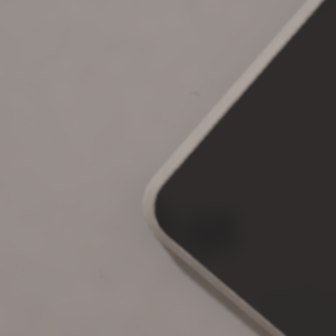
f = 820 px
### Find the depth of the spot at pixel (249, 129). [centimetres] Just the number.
20.3

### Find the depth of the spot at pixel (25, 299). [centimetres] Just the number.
20.6

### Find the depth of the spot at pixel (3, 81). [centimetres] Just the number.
20.1

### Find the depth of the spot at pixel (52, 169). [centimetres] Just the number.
20.4

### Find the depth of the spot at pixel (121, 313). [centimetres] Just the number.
21.0

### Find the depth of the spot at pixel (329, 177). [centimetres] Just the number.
20.7

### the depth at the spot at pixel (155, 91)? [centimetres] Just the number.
20.7

